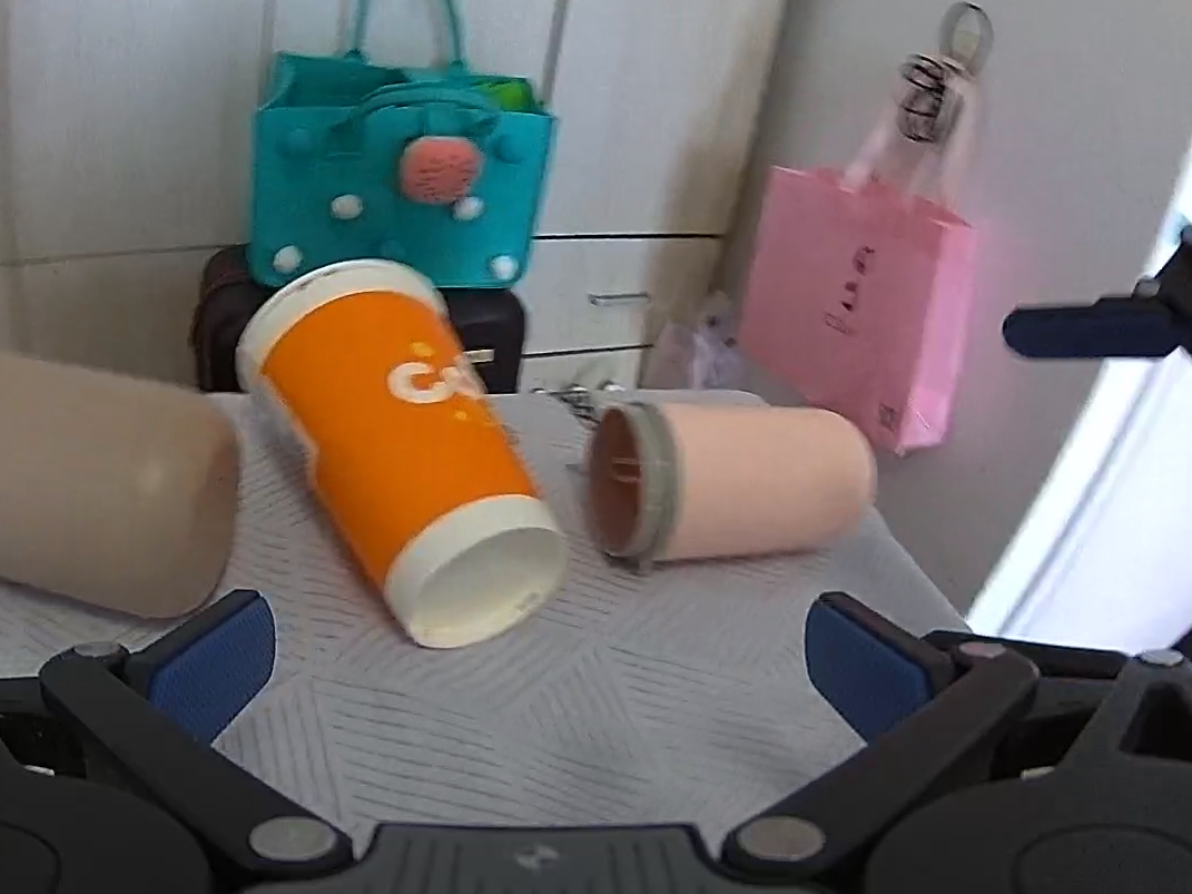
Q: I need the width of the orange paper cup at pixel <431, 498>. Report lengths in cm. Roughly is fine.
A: 7 cm
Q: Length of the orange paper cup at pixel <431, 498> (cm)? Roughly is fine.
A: 15 cm
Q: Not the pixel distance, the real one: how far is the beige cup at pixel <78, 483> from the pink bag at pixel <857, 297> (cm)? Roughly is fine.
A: 85 cm
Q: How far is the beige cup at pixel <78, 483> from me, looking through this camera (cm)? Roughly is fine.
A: 21 cm
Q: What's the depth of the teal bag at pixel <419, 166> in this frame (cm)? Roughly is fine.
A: 73 cm
